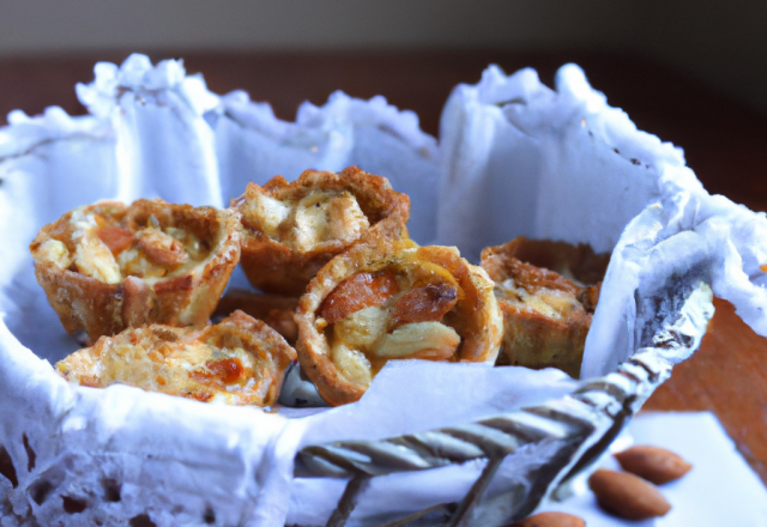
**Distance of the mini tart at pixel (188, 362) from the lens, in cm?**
24.4 centimeters

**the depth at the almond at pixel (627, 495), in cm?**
26.0 centimeters

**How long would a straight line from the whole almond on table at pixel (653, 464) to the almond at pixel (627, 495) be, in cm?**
1.4 centimeters

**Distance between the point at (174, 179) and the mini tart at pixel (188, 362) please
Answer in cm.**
10.3 centimeters

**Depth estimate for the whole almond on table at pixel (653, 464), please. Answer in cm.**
26.9 centimeters

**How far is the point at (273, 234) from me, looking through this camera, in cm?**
27.6 centimeters

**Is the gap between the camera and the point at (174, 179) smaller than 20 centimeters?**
No

